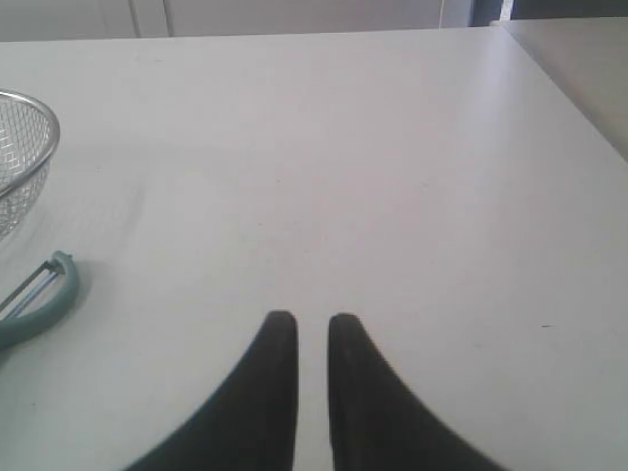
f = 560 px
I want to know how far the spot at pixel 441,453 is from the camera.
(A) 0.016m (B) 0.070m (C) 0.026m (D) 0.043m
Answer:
B
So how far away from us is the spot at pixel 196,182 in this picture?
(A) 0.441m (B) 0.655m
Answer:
A
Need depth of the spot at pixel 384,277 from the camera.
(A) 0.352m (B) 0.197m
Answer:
A
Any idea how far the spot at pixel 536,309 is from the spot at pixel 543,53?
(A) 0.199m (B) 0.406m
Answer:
B
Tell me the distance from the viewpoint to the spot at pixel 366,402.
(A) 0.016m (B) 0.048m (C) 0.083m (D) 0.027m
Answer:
C
